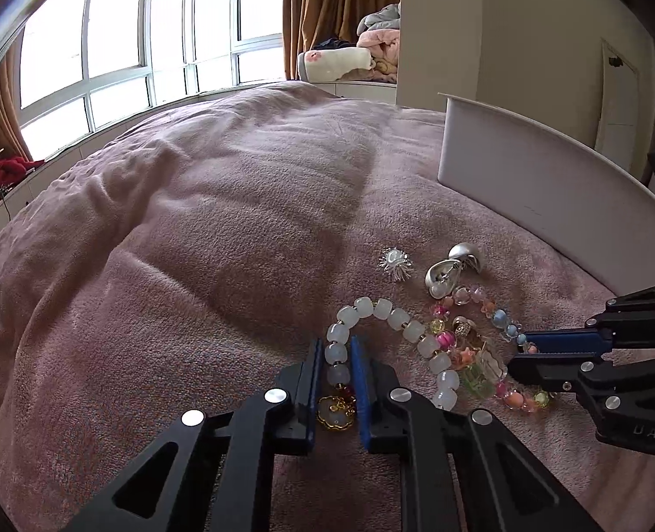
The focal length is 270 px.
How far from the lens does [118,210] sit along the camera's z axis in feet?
0.600

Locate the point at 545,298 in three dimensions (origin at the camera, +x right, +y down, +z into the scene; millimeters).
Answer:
(147, 19, 134)

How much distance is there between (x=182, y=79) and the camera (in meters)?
1.937

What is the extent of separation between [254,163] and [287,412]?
20.0cm

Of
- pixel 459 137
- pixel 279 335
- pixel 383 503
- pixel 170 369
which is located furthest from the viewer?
pixel 459 137

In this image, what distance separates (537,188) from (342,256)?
7.22 inches

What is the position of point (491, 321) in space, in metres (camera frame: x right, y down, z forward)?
(0.091, 0.030, 0.126)

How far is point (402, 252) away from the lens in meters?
0.158

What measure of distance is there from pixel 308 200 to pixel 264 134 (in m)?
0.172

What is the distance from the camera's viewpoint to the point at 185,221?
160 millimetres

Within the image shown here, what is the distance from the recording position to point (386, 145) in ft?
1.029

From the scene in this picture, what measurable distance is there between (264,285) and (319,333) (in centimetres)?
3.6

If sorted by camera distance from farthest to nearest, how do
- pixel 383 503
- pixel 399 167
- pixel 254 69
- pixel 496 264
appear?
1. pixel 254 69
2. pixel 399 167
3. pixel 496 264
4. pixel 383 503

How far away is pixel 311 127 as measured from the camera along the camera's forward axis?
12.90 inches

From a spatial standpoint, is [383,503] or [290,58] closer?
[383,503]

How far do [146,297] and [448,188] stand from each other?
0.863ft

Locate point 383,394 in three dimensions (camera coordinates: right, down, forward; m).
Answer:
(0.018, 0.041, 0.077)

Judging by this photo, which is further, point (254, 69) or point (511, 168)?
point (254, 69)

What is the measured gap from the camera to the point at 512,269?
0.503 feet

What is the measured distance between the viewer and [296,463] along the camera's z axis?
0.247 ft

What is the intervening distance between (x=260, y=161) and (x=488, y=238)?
198 millimetres

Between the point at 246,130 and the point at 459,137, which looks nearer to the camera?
the point at 459,137

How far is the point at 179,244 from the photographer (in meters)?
0.144
